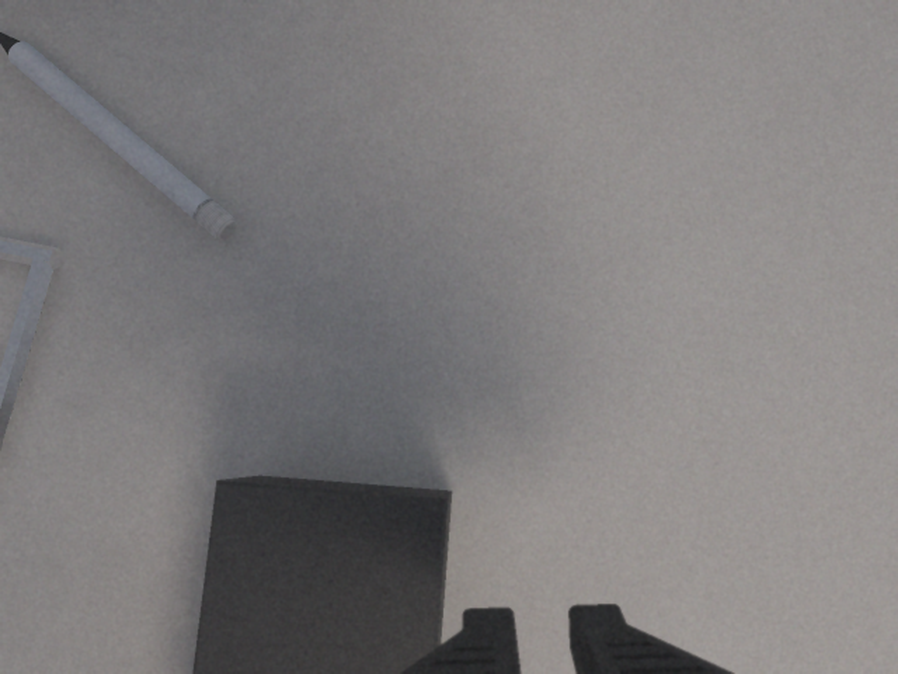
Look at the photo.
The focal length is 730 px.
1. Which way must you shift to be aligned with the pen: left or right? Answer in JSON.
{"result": "left"}
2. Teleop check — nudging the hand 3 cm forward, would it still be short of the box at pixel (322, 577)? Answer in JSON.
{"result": false}
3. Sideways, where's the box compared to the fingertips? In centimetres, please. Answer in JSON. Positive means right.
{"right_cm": -4.6}
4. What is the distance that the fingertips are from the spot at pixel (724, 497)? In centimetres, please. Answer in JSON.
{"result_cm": 8.0}
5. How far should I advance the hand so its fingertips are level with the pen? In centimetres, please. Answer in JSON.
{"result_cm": 7.6}
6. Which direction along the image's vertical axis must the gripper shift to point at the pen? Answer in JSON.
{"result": "up"}
